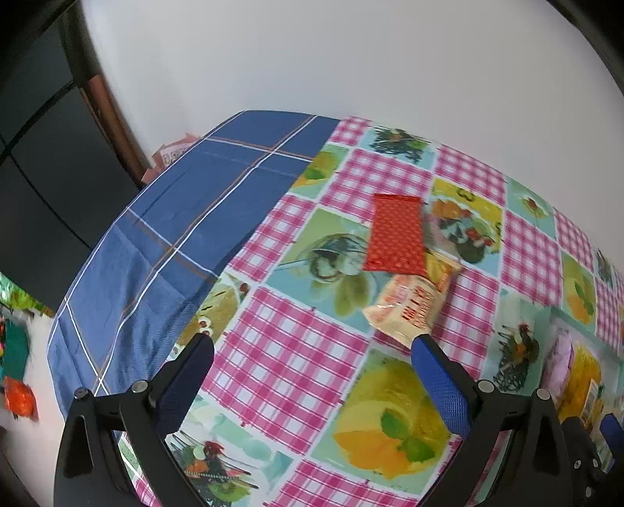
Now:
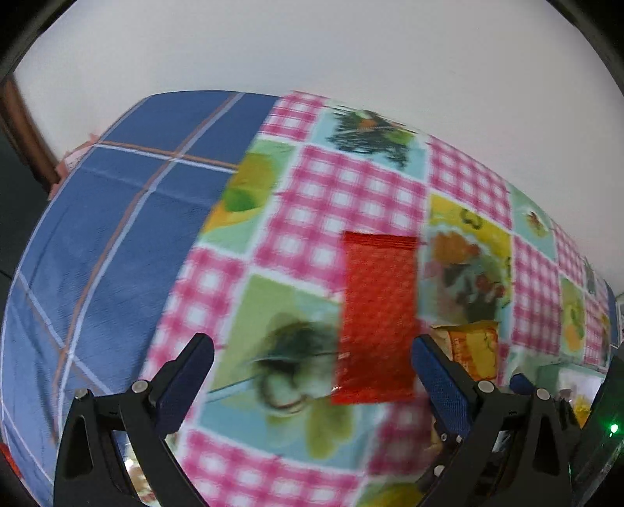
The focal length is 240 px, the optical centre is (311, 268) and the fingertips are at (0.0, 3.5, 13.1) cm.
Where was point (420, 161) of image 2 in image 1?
[430, 159]
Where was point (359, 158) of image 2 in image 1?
[388, 156]
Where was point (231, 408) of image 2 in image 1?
[290, 274]
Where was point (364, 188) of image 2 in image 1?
[389, 173]
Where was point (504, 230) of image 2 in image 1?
[496, 205]
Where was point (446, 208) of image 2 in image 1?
[445, 186]
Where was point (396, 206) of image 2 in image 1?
[409, 183]
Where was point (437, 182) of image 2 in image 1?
[441, 171]
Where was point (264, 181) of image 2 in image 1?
[329, 166]
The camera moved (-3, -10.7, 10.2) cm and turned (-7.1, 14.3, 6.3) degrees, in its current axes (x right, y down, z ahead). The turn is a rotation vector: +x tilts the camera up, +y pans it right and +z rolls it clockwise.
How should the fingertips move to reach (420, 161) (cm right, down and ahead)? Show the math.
In image 1: (430, 159)
Lens distortion: too large to triangulate
Estimated depth ≈ 20.5 cm
Right of the camera ≈ 10.9 cm
Down from the camera ≈ -10.7 cm
Offset = (right, down, depth) - fingertips = (10.9, -10.7, 20.5) - (0.0, 3.5, 13.1) = (10.9, -14.2, 7.4) cm
Is that point where the fingertips would close? no
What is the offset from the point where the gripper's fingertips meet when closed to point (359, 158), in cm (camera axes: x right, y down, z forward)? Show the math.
In image 1: (388, 156)
Lens distortion: too large to triangulate
Estimated depth ≈ 20.0 cm
Right of the camera ≈ 4.4 cm
Down from the camera ≈ -10.1 cm
Offset = (right, down, depth) - fingertips = (4.4, -10.1, 20.0) - (0.0, 3.5, 13.1) = (4.4, -13.6, 6.9) cm
Is that point where the fingertips would close? no
